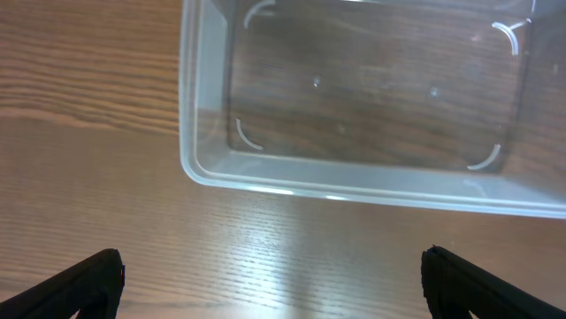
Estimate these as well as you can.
Operator: how far is the hand from the container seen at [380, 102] at the finger tips
In meters, please. Reply in plain English.
Robot: The gap is 0.238 metres.
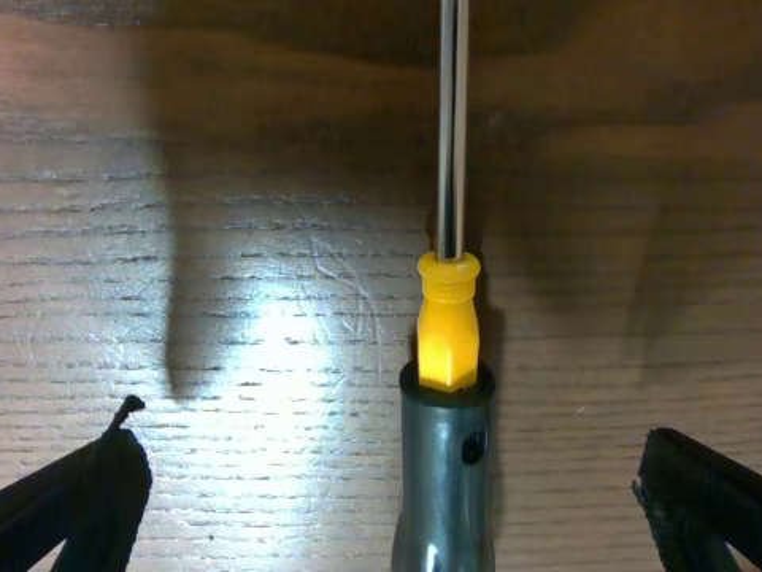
Operator: how far is the hand from the screwdriver at the finger tips
In meters, please. Reply in plain English.
Robot: The gap is 0.021 metres.
